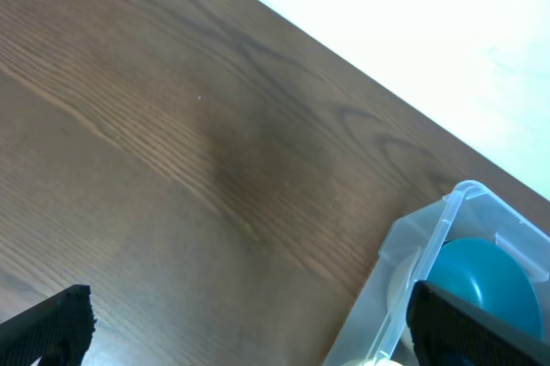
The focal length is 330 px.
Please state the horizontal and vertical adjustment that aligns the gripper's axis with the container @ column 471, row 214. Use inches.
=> right 11.1 inches and down 5.5 inches
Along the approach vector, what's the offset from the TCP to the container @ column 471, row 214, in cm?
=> 27.8 centimeters
